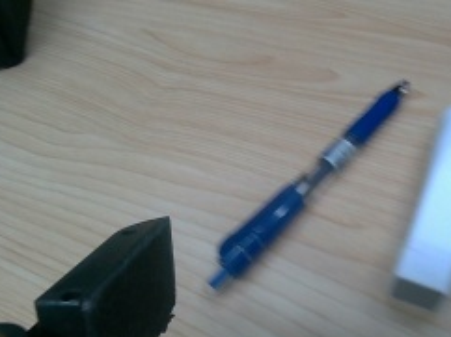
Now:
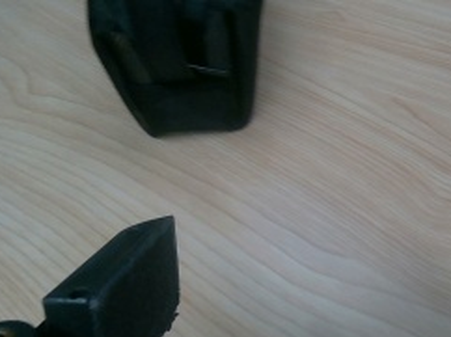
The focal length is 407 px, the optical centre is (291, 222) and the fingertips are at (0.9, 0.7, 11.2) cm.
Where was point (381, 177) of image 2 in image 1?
[120, 81]
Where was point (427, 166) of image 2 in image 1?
[156, 69]
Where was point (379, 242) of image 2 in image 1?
[109, 120]
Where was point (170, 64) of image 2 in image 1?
out of view
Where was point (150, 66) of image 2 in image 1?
out of view
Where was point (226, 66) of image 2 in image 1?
out of view
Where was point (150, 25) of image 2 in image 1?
out of view
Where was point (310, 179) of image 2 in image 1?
[66, 90]
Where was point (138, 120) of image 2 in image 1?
out of view
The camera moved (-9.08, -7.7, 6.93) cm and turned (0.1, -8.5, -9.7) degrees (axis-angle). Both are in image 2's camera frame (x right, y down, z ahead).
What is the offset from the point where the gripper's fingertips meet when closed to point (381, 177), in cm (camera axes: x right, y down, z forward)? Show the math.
Same point in image 1: (120, 81)
Lens distortion: small
With the camera's turn undone = (120, 81) rotated by (-0.1, 8.5, 9.7) degrees = (212, 67)
Disparity in x = 212 - 381 = -169 px
Pixels from centre = 212 - 291 = -79 px
Depth = (focal length × move right - pixels from centre × move ahead) / disparity = (407 × (-9.08) - (-79) × 6.93) / (-169) = (-3695.56 - (-547.47)) / (-169) = -3148.09 / (-169) = 18.6 cm
Right of the camera = (x - centre x) × depth / focal length = (381 - 291) × 18.6 / 407 = 4.1 cm
Down from the camera = (y - centre y) × depth / focal length = (177 - 222) × 18.6 / 407 = -2.1 cm
Offset = (right, down, depth) - fingertips = (4.1, -2.1, 18.6) - (0.9, 0.7, 11.2) = (3.2, -2.8, 7.4) cm
Between the fingers? no
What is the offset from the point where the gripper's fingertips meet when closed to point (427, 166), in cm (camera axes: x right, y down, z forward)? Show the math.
Same point in image 1: (156, 69)
Lens distortion: small
With the camera's turn undone = (156, 69) rotated by (-0.1, 8.5, 9.7) degrees = (246, 60)
Disparity in x = 246 - 427 = -181 px
Pixels from centre = 246 - 291 = -45 px
Depth = (focal length × move right - pixels from centre × move ahead) / disparity = (407 × (-9.08) - (-45) × 6.93) / (-181) = (-3695.56 - (-311.85)) / (-181) = -3383.71 / (-181) = 18.7 cm
Right of the camera = (x - centre x) × depth / focal length = (427 - 291) × 18.7 / 407 = 6.2 cm
Down from the camera = (y - centre y) × depth / focal length = (166 - 222) × 18.7 / 407 = -2.6 cm
Offset = (right, down, depth) - fingertips = (6.2, -2.6, 18.7) - (0.9, 0.7, 11.2) = (5.3, -3.3, 7.5) cm
Between the fingers? no
